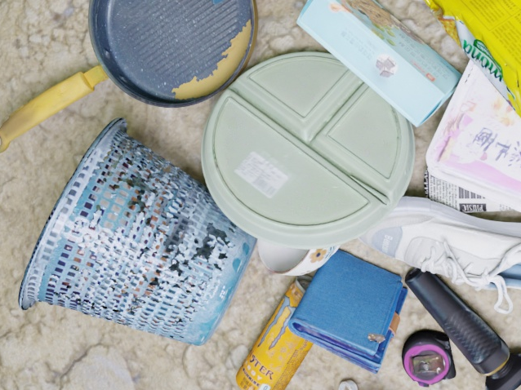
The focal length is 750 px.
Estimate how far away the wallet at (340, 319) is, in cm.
80.6
